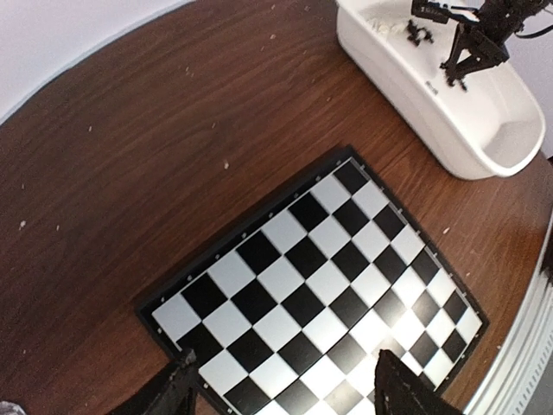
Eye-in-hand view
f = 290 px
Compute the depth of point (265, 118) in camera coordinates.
Approx. 0.324m.
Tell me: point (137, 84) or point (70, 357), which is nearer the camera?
Point (70, 357).
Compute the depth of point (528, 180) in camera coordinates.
Approx. 0.389m.
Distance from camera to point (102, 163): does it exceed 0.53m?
No.
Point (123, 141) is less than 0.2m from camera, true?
No.
